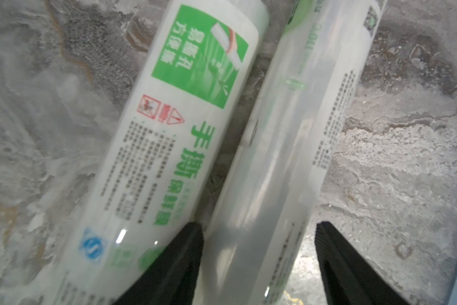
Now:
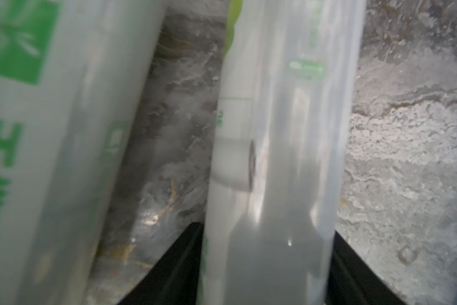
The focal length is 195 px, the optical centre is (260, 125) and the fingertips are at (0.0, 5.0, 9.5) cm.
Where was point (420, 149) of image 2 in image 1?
[413, 162]
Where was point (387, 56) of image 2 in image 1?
[387, 88]
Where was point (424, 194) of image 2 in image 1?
[417, 199]
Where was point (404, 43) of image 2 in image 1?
[400, 79]
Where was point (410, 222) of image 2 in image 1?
[405, 222]
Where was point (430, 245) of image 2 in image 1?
[423, 245]
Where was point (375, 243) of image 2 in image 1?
[376, 236]
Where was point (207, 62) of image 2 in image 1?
[258, 84]
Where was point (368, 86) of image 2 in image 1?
[372, 109]
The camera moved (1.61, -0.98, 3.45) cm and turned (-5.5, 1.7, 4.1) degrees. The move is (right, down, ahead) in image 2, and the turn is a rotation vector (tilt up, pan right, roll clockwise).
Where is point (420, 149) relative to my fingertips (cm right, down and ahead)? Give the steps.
In image 1: (413, 162)
Lens distortion: small, but non-square pixels can throw off triangulation
Depth by eye ≈ 11.5 cm
Right of the camera = (x - centre x) · depth / focal length = (420 - 260) · 11.5 / 195 = 9.4 cm
Down from the camera = (y - centre y) · depth / focal length = (149 - 125) · 11.5 / 195 = 1.4 cm
Offset = (right, down, depth) - fingertips = (9.4, 1.4, 11.5) - (0.0, 5.0, 9.5) = (9.4, -3.6, 2.0) cm
Would closing now pinch that exact spot? no
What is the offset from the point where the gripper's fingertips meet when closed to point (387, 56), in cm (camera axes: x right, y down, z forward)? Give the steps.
In image 1: (387, 88)
Lens distortion: small
With the camera's turn undone = (387, 88) rotated by (5.5, -1.7, -4.1) degrees = (378, 60)
Shift in x = 378 - 387 = -9 px, too small to triangulate
Depth by eye ≈ 10.8 cm
Right of the camera ≈ 7.1 cm
Down from the camera ≈ -3.6 cm
Offset = (right, down, depth) - fingertips = (7.1, -3.6, 10.8) - (0.0, 5.0, 9.5) = (7.1, -8.6, 1.3) cm
Would closing now pinch that exact spot? no
